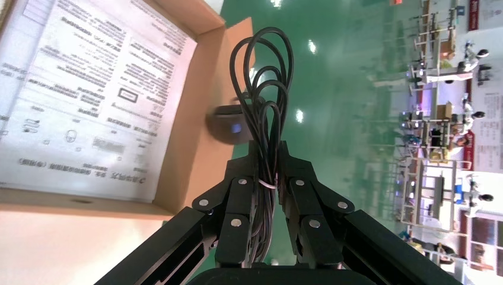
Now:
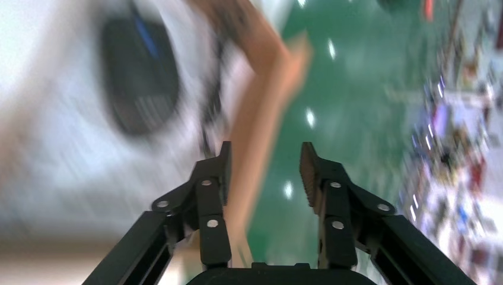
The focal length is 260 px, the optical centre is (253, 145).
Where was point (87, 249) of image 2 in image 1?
[49, 202]
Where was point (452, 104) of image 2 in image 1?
[435, 84]
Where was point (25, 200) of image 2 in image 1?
out of view
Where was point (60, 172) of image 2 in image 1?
[19, 139]
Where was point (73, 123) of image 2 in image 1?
[25, 96]
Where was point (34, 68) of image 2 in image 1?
out of view
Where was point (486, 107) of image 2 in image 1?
[467, 82]
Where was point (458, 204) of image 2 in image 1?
[454, 180]
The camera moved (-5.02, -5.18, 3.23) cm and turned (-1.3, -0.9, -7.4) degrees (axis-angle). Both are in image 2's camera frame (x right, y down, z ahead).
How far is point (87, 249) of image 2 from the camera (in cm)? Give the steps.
Same point in image 1: (49, 202)
Lens distortion: small
Without the rotation = (49, 202) rotated by (1.3, 0.9, 7.4) degrees = (51, 169)
Parallax in y = 169 - 249 = -80 px
Pixels from centre = 169 - 145 = 24 px
Depth = (focal length * move down - pixels from centre * move ahead) / parallax = (260 * (-5.18) - 24 * 3.23) / (-80) = (-1346.8 - 77.52) / (-80) = -1424.32 / (-80) = 17.8 cm
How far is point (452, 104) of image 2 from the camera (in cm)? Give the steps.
Same point in image 1: (435, 84)
Lens distortion: small
Without the rotation = (435, 84) rotated by (1.3, 0.9, 7.4) degrees = (449, 102)
Parallax in x = 449 - 452 = -3 px, too small to triangulate
Depth: about 501.6 cm
